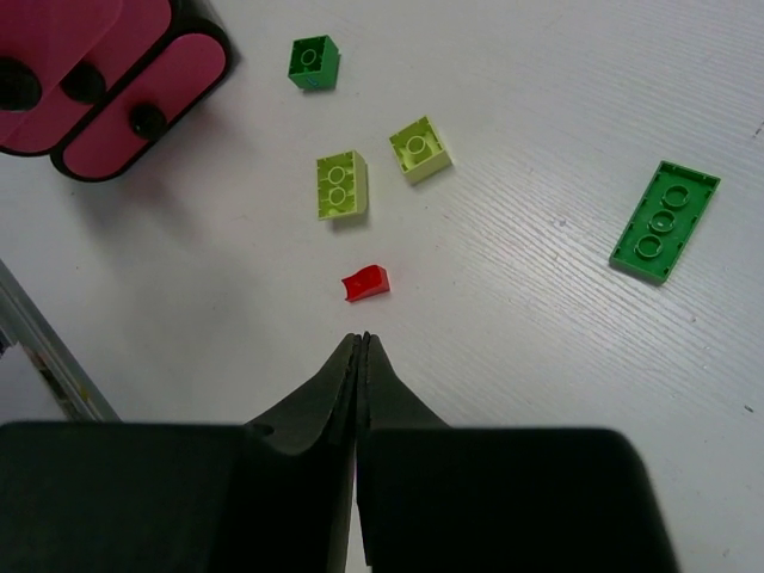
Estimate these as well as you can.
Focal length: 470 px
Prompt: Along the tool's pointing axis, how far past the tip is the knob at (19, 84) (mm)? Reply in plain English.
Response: 187 mm ahead.

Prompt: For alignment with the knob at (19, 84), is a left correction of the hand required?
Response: Yes

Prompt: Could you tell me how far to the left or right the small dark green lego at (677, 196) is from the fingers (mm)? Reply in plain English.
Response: 174 mm to the right, approximately.

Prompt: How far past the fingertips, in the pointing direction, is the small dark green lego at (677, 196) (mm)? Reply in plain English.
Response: It's 130 mm.

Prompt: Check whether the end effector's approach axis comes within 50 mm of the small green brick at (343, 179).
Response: No

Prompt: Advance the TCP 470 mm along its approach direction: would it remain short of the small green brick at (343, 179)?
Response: No

